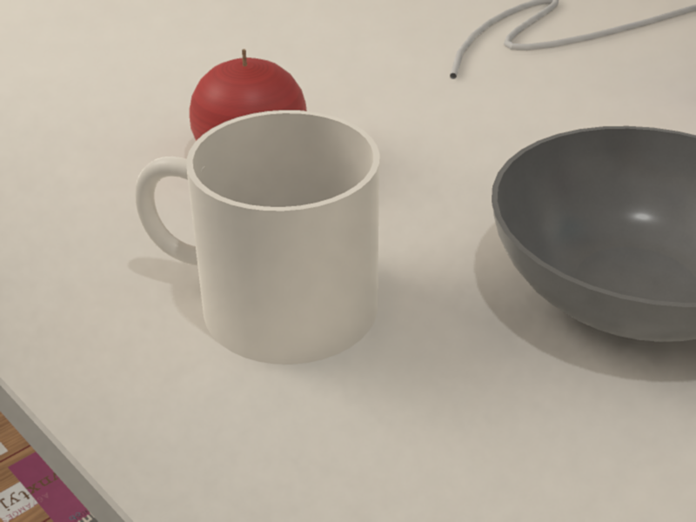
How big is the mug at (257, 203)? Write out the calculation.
Actual size: about 12.4 cm
Opposite edges: (257, 113), (257, 360)
Size in the image = 360 - 113 = 247 px
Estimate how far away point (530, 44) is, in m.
0.79
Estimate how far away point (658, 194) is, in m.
0.59
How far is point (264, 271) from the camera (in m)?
0.48
